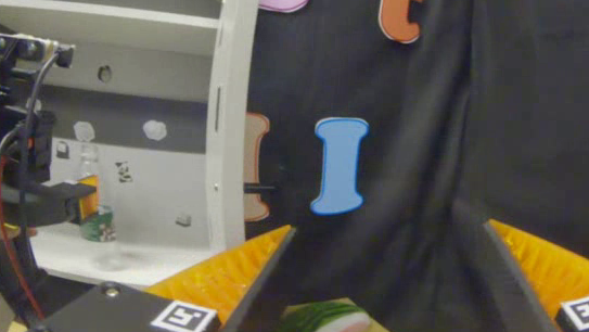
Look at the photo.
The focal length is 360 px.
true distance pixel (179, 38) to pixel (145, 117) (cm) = 24.2
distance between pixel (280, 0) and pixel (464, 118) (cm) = 69.8
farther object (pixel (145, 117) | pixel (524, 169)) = pixel (524, 169)
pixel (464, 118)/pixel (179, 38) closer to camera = pixel (179, 38)
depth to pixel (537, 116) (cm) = 78.5
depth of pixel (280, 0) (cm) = 77.5
